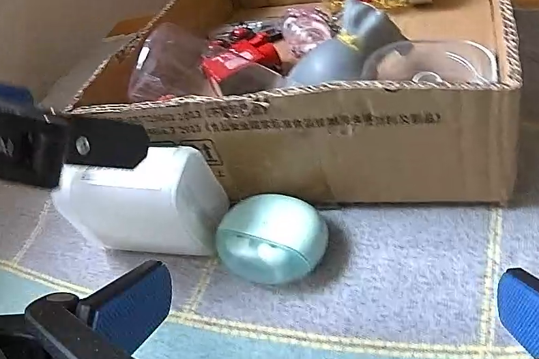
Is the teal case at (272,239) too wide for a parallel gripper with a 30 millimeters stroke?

Yes.

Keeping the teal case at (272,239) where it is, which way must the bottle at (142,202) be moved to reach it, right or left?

Right.

